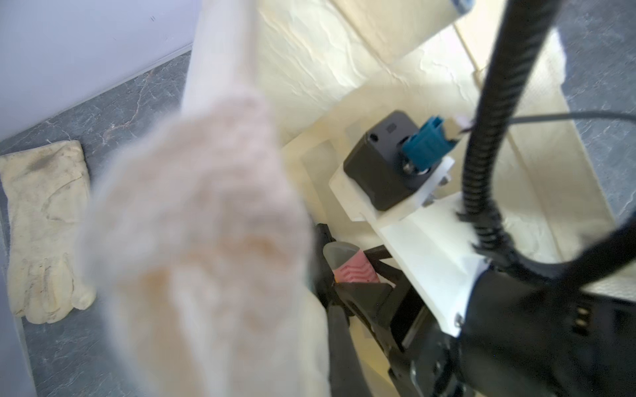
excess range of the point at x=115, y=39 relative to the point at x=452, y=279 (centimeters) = 22.7
